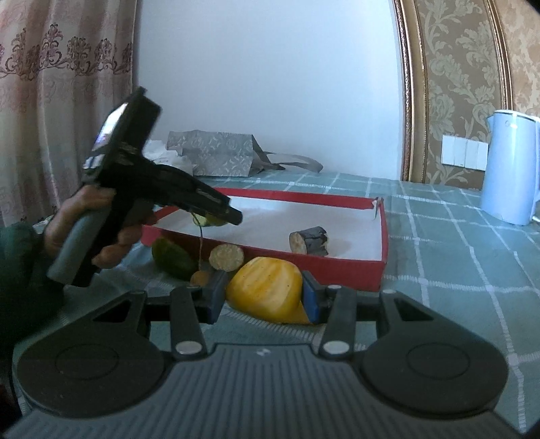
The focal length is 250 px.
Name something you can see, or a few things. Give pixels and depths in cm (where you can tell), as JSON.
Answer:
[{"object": "small brown fruit", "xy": [199, 278]}, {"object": "cut stub", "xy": [226, 258], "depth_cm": 23.5}, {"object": "green chunk", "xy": [170, 258], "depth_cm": 25.3}]

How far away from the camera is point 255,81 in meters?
0.87

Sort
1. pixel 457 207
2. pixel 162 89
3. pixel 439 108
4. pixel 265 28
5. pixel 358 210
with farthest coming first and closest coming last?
pixel 162 89, pixel 265 28, pixel 439 108, pixel 457 207, pixel 358 210

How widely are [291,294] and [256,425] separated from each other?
86 mm

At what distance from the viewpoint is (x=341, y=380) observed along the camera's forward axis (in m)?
0.04

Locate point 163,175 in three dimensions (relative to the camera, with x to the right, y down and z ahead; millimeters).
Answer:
(-86, -34, 205)

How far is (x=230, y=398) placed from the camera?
0.04 m

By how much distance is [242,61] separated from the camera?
865 mm

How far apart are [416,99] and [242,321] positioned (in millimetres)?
748

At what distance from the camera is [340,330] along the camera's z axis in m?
0.07

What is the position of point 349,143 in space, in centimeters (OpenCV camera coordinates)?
(30.2, -24.7, 81.1)

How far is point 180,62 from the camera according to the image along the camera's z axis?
97.2cm

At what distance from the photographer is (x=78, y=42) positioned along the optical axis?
737 millimetres

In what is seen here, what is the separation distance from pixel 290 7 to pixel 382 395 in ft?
3.48

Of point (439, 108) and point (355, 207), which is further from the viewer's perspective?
point (439, 108)

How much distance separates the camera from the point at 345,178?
0.65m

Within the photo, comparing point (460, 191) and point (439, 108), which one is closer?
point (460, 191)

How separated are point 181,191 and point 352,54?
80.8 cm
